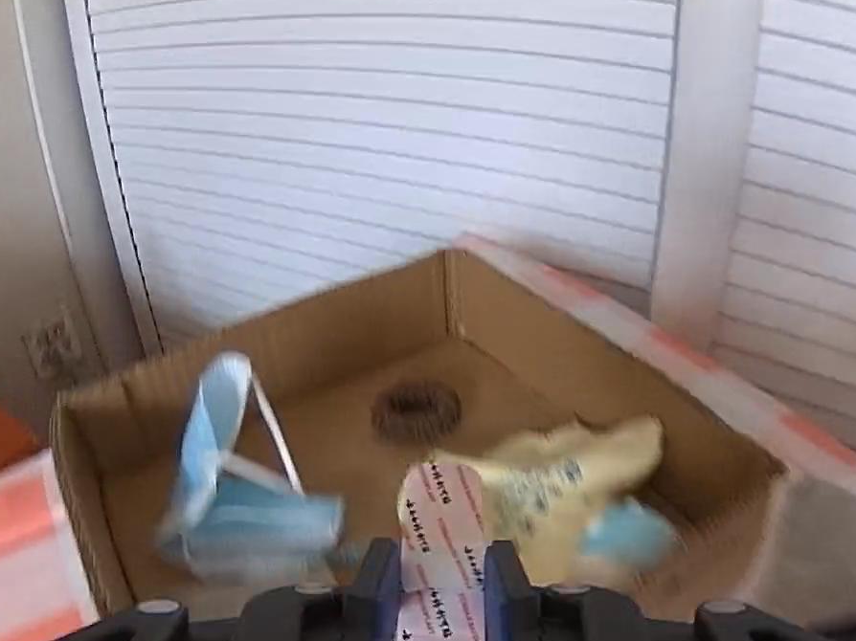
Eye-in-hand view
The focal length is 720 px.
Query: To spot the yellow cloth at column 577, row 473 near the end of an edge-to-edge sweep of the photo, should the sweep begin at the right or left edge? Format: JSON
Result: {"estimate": "left"}
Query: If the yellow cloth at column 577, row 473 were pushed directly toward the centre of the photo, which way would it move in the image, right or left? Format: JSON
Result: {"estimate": "left"}
